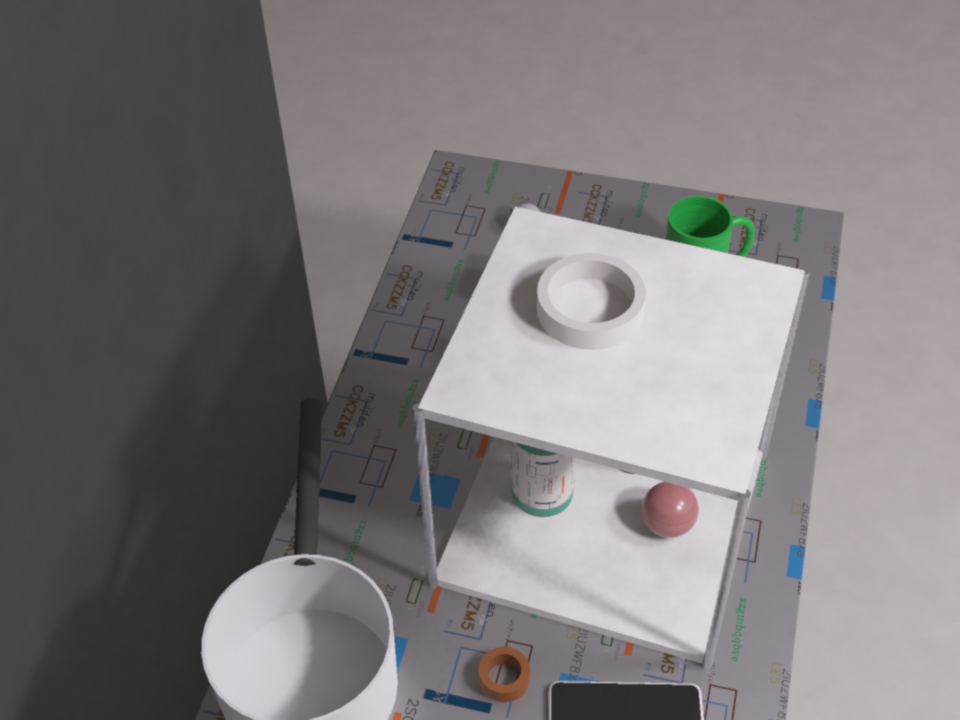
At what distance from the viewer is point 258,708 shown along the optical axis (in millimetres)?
1246

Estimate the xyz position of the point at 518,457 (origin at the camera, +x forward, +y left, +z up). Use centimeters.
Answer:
(131.4, -3.8, -9.5)

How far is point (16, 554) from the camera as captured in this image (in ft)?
4.32

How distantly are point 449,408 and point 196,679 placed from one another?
938 millimetres

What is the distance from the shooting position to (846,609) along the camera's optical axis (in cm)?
216.7

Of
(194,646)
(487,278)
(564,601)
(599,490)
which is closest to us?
(487,278)

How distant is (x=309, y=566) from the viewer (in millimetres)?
1257

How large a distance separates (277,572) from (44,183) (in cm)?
42.1

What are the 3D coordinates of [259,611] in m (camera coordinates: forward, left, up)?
(1.283, 0.211, -0.240)

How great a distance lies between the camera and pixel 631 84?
306.7 cm

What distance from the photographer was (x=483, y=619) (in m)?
1.31

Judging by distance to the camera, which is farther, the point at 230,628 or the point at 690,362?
the point at 230,628

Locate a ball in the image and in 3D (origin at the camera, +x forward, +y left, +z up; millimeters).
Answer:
(670, 509), at (1311, -186, -146)

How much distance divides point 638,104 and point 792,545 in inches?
72.05

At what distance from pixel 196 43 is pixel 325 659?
0.70 metres

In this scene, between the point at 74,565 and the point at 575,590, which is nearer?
the point at 575,590

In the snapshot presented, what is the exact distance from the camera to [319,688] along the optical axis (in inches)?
49.55

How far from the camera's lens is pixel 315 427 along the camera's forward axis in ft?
4.32
